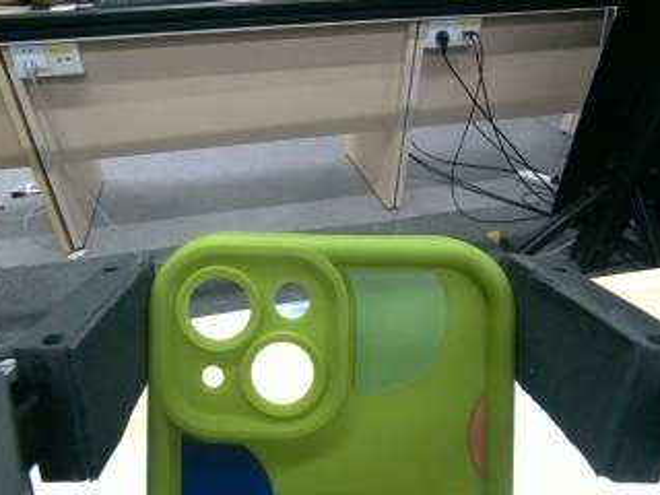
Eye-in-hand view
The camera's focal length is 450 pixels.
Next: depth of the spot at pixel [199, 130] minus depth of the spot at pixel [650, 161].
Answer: 20 cm more distance.
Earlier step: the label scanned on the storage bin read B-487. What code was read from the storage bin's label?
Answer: B-487
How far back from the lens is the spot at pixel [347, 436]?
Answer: 8 cm or so.
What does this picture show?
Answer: A gripper's two dark jaws hold a green phone case with camera cutouts, with office desks, wall sockets and cables in the background.
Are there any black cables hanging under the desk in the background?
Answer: Yes, several black cables hang down from a socket on the right.
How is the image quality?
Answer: Slightly soft, with overexposed white areas
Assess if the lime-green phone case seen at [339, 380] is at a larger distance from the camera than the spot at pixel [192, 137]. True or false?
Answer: False
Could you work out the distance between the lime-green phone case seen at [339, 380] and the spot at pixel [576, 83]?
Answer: Estimated: 187 cm.
